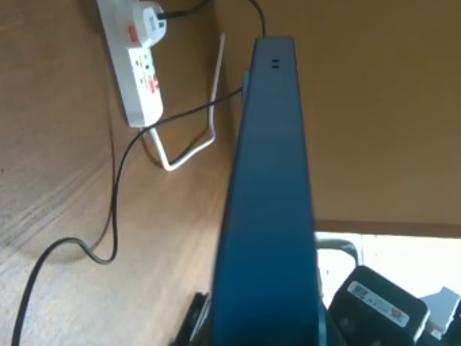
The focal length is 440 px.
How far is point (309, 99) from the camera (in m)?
0.917
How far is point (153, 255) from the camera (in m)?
0.610
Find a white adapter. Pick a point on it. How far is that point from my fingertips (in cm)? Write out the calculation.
Where the fingertips would meet: pixel (275, 303), depth ≈ 9.5 cm
White adapter: pixel (136, 29), depth ≈ 49.2 cm
Ahead = object depth − fingertip depth = 49.2 − 9.5 = 39.7 cm
Right of the fingertips ≈ -16.0 cm
Down from the fingertips ≈ -16.6 cm
Straight-line distance = √(ahead² + right² + down²) = √(39.7² + (-16.0)² + (-16.6)²) = 45.9 cm
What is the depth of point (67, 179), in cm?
44.0
